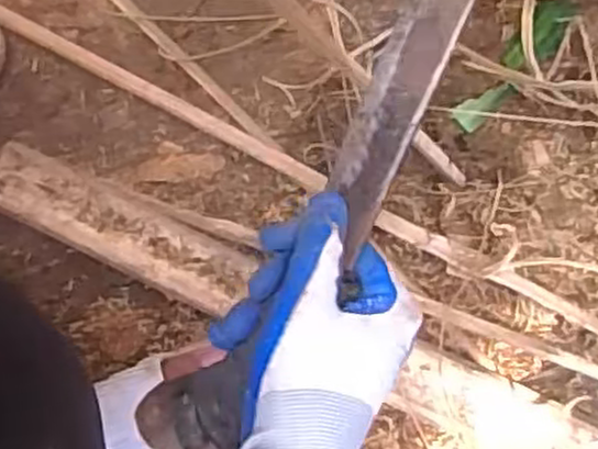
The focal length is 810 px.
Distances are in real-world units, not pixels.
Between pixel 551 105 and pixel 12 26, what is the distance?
0.425m

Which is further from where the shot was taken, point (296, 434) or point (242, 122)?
point (242, 122)

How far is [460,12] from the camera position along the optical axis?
1.320ft

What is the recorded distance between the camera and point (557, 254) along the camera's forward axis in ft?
1.967

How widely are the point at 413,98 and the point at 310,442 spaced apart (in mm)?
175

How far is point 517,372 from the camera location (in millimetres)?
591

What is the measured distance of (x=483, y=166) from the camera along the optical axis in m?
0.609

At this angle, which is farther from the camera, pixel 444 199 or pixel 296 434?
pixel 444 199

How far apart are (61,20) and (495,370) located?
0.429 m

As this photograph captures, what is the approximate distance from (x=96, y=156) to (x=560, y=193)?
35.6 centimetres

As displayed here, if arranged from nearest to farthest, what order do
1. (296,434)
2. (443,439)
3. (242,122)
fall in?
(296,434)
(443,439)
(242,122)

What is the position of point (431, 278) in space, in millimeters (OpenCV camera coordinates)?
(98, 40, 604)

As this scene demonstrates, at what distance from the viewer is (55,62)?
642 millimetres

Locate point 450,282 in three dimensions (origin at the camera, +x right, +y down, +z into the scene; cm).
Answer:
(11.2, 4.3, 60.1)

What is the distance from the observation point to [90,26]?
64.4 centimetres

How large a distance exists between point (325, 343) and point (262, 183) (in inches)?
10.47

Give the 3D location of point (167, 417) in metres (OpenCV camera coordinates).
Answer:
(-0.069, 0.102, 0.436)

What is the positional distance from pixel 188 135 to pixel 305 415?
0.320m

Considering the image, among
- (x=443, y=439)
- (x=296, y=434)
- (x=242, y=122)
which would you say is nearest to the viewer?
(x=296, y=434)

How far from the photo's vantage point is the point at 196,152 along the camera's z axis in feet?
2.062

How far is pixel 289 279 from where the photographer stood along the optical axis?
393mm

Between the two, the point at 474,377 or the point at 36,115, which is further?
the point at 36,115

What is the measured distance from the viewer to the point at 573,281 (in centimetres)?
59.6
